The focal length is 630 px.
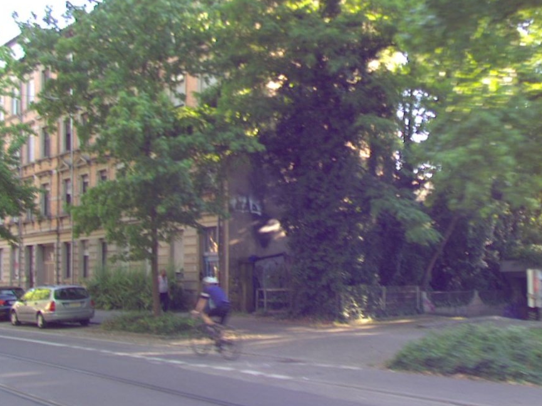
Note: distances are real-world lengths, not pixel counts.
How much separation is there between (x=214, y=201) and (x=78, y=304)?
230 inches

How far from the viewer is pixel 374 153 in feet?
73.3

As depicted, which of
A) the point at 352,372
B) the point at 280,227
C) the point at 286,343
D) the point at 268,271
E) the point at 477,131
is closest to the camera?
the point at 477,131

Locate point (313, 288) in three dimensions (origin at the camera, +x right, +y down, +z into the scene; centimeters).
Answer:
(149, 289, 2148)

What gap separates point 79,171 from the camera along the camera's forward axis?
117 ft

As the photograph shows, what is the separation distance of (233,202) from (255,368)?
15514 mm

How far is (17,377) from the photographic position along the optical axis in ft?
33.0

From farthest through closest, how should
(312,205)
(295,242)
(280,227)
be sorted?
(295,242), (280,227), (312,205)

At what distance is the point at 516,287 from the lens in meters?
30.2

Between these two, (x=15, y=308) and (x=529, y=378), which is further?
(x=15, y=308)

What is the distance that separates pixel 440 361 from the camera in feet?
33.1

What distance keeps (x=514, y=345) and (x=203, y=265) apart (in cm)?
1868

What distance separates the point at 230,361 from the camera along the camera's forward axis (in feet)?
41.5

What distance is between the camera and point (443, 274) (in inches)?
1076

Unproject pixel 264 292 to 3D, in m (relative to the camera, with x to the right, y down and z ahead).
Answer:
(-0.25, 3.78, 26.99)

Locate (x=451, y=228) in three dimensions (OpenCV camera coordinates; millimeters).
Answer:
(7261, 962, 24537)

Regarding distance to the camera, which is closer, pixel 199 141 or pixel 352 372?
pixel 352 372

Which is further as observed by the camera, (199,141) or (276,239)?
(276,239)

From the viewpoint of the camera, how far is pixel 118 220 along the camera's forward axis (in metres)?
19.3

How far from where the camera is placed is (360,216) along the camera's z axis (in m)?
20.5

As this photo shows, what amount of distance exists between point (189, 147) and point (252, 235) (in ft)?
31.5

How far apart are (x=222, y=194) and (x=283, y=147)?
3274 mm

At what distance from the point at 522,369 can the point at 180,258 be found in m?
21.1
